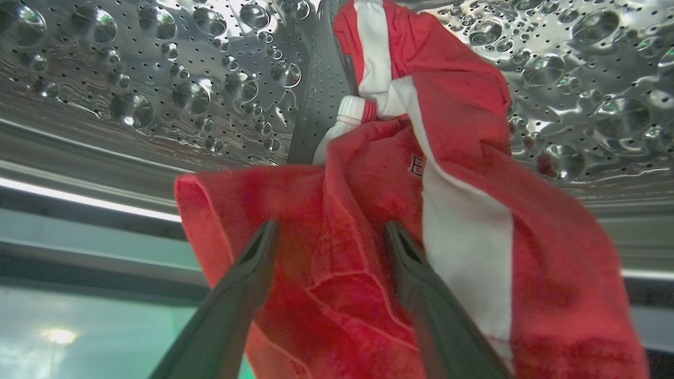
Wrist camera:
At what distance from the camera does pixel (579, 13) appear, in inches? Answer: 7.4 in
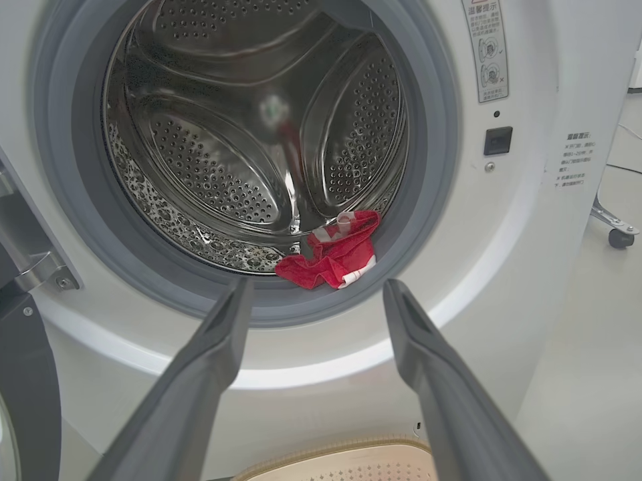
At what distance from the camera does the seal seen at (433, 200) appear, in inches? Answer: 10.7 in
